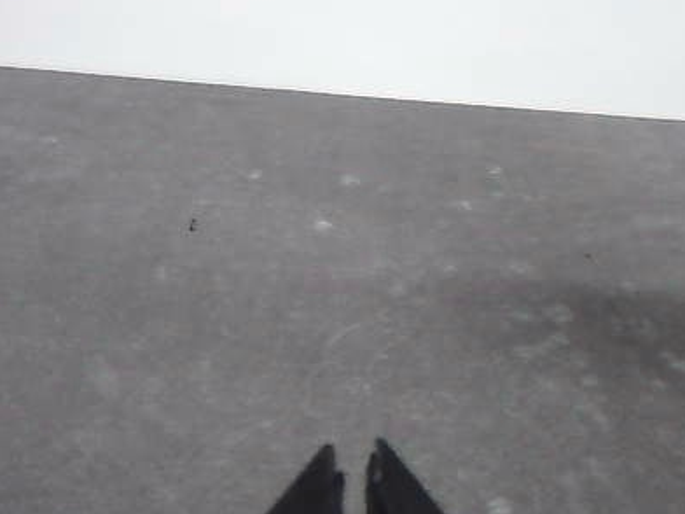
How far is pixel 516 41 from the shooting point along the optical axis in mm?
695

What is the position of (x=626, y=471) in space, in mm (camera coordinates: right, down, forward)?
(113, 85, 313)

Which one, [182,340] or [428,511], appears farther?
[182,340]

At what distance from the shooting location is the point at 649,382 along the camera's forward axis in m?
0.37

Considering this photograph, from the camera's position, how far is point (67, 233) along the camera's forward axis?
45.0 cm

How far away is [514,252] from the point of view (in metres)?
0.48

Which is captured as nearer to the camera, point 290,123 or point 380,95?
point 290,123

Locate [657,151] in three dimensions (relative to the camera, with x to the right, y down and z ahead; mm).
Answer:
(262, -88, 662)

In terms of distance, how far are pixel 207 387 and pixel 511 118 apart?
46.0cm

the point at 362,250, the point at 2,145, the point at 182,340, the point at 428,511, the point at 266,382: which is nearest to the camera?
the point at 428,511

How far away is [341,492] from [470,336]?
0.948 feet

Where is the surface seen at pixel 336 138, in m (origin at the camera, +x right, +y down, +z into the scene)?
(-0.005, -0.092, 0.624)

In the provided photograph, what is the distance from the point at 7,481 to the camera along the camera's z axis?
283 mm

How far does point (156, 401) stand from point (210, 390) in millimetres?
23

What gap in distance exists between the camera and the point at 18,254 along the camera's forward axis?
1.394ft

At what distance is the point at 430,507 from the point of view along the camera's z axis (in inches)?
4.09

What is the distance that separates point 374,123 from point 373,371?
1.151 ft

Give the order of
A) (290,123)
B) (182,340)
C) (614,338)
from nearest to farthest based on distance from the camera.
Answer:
1. (182,340)
2. (614,338)
3. (290,123)

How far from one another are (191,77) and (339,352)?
16.49 inches

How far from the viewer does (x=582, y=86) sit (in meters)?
0.71

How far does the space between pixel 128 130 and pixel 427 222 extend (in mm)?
248

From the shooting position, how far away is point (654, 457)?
0.32 metres
